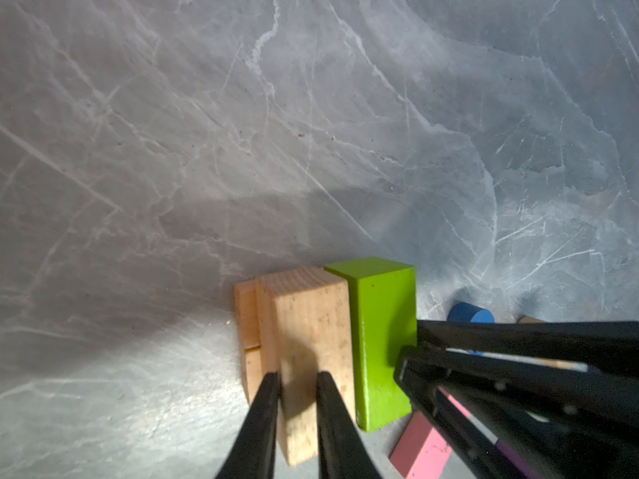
For a student exercise: find the displacement, in the gripper frame, from the fingertips to the tan bare-wood rectangular bar at pixel 310,315.
(1) right 0.5 cm, then down 2.1 cm, then forward 1.1 cm
(2) right 0.5 cm, then up 2.1 cm, then forward 1.1 cm
Answer:
(2)
